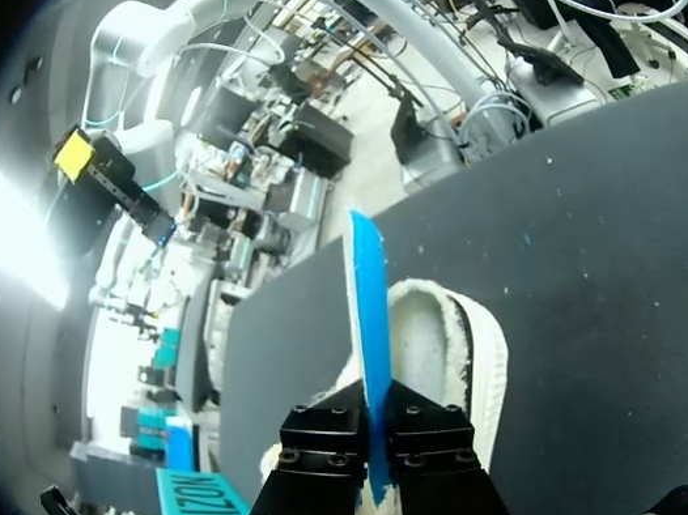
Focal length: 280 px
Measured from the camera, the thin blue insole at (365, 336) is 3.3in away.
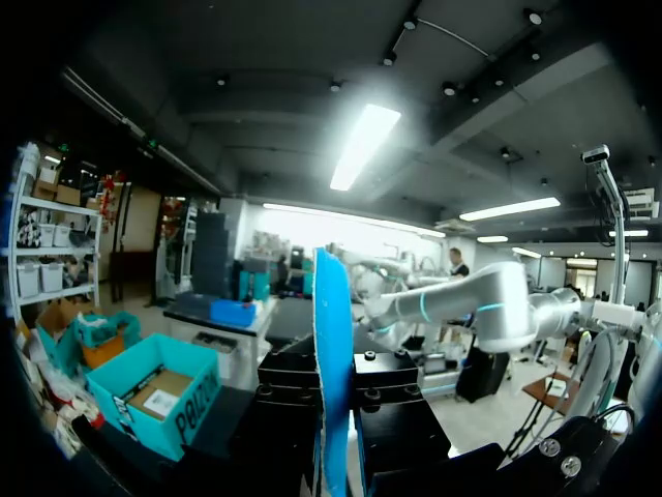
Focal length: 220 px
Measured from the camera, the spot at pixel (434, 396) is 64.4in away.
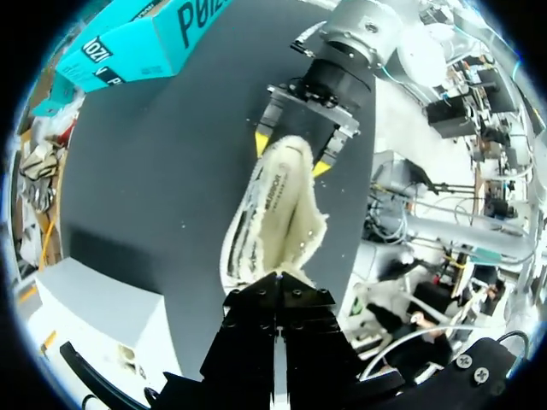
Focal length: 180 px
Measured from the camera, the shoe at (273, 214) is 10.4in away.
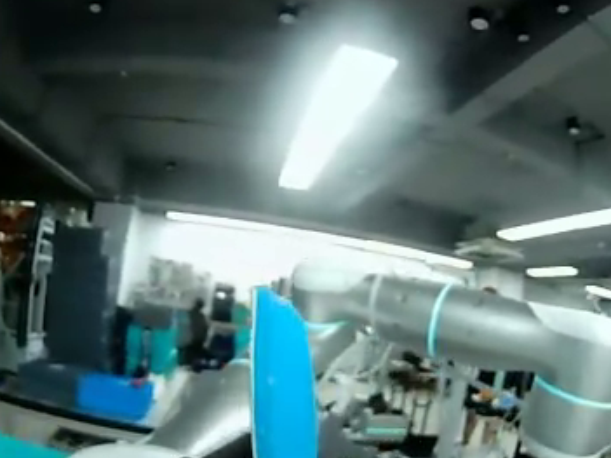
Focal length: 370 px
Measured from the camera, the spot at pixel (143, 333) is 70.9in away.
